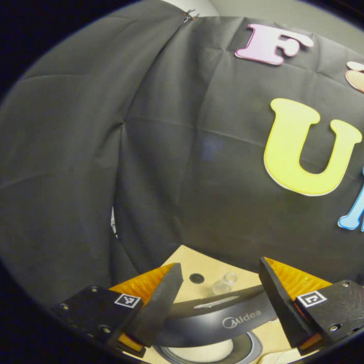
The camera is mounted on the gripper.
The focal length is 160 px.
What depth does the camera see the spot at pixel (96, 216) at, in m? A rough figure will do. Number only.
0.68
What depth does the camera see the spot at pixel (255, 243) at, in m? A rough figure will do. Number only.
0.58
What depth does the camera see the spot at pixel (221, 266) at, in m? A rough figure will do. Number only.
0.64
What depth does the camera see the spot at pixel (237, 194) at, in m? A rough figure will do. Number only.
0.56
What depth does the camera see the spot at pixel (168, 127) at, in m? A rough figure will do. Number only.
0.59
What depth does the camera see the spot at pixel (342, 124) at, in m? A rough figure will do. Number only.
0.31
